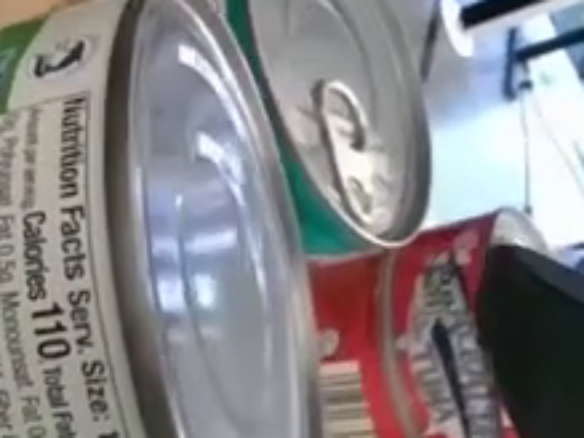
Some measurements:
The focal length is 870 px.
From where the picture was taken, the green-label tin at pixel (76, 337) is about 8.9 cm away.
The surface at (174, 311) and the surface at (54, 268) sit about 1.6 cm from each other.
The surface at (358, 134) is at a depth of 20.6 cm.
